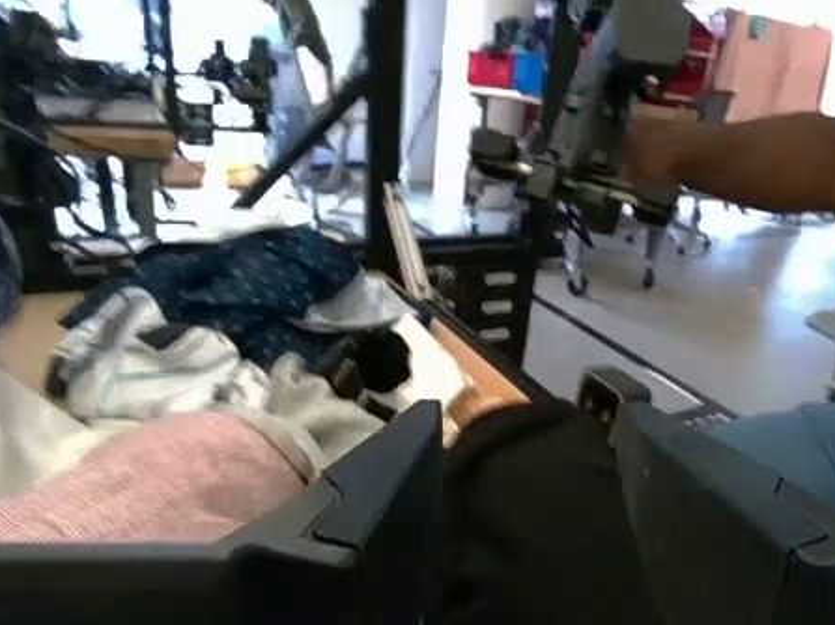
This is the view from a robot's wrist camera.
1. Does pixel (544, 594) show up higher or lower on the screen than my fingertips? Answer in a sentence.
Pixel (544, 594) is lower in the frame.
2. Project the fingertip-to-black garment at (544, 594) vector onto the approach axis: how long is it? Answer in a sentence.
Ignoring sideways offset, the black garment at (544, 594) is ahead of the fingertips along the gripper's axis by 76 millimetres.
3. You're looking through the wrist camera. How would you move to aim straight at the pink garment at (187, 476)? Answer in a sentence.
To point right at the pink garment at (187, 476), I need to shift 111 millimetres to the left and 64 millimetres down.
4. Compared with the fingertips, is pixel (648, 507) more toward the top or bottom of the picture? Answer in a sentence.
Pixel (648, 507) is nearer the bottom of the picture than the fingertips.
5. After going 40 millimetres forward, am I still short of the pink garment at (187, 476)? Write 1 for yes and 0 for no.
1
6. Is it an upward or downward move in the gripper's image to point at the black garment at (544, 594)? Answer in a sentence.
In the wrist camera frame, the gripper points at the black garment at (544, 594) by going down.
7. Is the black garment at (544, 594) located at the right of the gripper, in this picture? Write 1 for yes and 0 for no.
1
